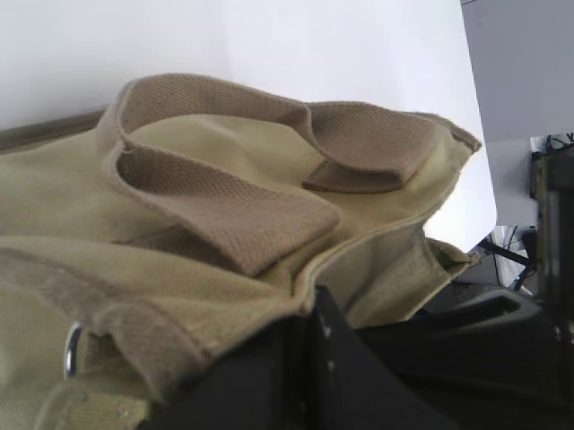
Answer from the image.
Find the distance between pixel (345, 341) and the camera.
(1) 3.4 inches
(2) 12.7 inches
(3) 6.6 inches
(1) 3.4 inches

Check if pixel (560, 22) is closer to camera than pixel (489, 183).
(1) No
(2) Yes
(1) No

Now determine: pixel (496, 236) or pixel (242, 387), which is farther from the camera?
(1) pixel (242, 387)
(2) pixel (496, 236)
(2) pixel (496, 236)

